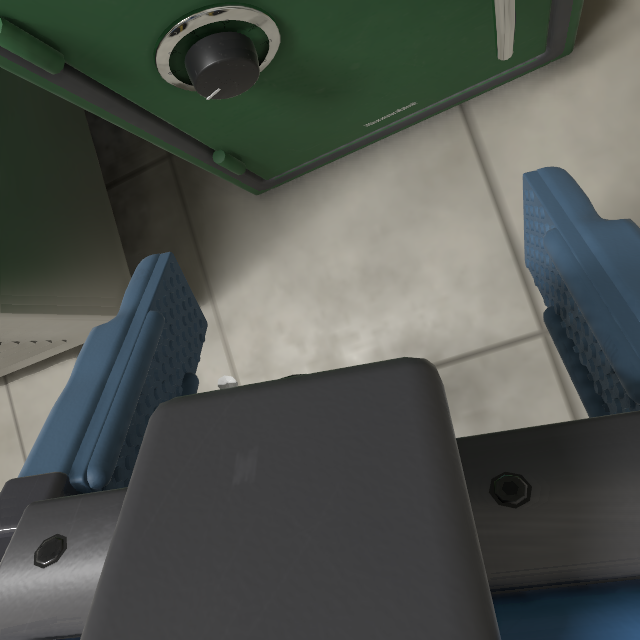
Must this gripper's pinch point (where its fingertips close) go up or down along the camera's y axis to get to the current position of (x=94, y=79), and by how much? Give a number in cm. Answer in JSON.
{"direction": "up", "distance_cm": 16.5}

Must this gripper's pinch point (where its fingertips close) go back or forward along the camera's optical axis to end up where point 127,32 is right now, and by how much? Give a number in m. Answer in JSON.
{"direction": "forward", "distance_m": 0.229}

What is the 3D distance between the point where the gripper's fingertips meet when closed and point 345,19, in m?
0.366

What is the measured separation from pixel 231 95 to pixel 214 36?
5.3cm

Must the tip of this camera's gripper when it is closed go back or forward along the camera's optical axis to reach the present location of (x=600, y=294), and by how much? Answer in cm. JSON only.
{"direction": "back", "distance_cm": 5.6}

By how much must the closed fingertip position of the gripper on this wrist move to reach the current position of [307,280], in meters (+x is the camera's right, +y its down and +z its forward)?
(-0.025, -0.034, 0.579)

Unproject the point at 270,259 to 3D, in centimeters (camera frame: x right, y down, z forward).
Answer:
(-6.7, -8.2, 75.4)

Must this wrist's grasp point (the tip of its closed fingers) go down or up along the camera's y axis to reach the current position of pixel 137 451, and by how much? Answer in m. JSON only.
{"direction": "down", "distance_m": 0.046}

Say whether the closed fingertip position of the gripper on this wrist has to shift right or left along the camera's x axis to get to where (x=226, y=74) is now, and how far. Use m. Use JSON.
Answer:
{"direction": "left", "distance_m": 0.079}

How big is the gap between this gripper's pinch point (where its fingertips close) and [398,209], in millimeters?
561

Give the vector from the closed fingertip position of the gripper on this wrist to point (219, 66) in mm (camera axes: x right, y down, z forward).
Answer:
(-82, -169, 253)

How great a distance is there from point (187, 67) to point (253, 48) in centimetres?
5.2

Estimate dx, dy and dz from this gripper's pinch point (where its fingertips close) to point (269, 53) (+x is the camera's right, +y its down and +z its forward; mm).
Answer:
(-49, -197, 293)

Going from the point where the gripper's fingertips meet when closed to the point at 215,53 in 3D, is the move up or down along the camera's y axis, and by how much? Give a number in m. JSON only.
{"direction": "up", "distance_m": 0.176}

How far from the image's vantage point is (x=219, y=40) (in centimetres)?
40.5

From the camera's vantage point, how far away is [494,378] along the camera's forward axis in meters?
0.658

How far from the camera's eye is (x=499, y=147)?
65.8cm

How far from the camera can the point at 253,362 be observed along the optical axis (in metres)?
0.761

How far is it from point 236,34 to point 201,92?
0.168 ft

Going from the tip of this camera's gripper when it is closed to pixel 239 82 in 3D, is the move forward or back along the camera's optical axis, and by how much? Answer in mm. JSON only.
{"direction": "forward", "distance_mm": 281}
